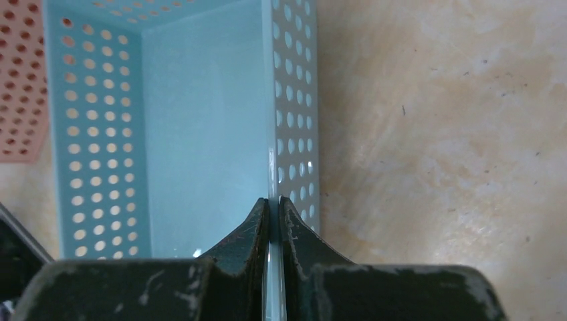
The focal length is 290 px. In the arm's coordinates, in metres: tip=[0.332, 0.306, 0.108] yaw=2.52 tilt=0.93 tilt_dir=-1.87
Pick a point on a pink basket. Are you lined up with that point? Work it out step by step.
Pink basket: pixel (24, 117)
Spot straight below the gripper: (306, 192)
Offset right in the image ~ -0.356 m
Offset up in the image ~ 0.072 m
Image right, in the arm's axes = (cos(yaw), sin(yaw)) = (cos(2.52), sin(2.52)) = (-0.813, 0.582)
Image up, in the arm's axes = (-sin(yaw), cos(yaw)) = (-0.582, -0.813)
Move = offset right * image right + offset up * image up = -0.356 * (-0.813, 0.582) + 0.072 * (-0.582, -0.813) = (0.248, -0.266) m
Goal = tip + move = (0.332, 0.306) + (0.248, -0.266) = (0.580, 0.040) m
Length of the move = sqrt(0.248**2 + (-0.266)**2) = 0.364 m
Lined up (within 0.02 m)? 0.364 >= 0.02, so no
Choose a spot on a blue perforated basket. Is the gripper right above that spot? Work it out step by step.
Blue perforated basket: pixel (184, 76)
Spot straight below the gripper: (306, 192)
Offset right in the image ~ -0.116 m
Offset up in the image ~ 0.094 m
Image right, in the arm's axes = (cos(yaw), sin(yaw)) = (cos(2.52), sin(2.52)) = (-0.813, 0.582)
Image up, in the arm's axes = (-sin(yaw), cos(yaw)) = (-0.582, -0.813)
Move = offset right * image right + offset up * image up = -0.116 * (-0.813, 0.582) + 0.094 * (-0.582, -0.813) = (0.040, -0.144) m
Goal = tip + move = (0.332, 0.306) + (0.040, -0.144) = (0.372, 0.162) m
Length of the move = sqrt(0.040**2 + (-0.144)**2) = 0.149 m
Lined up (within 0.02 m)? 0.149 >= 0.02, so no
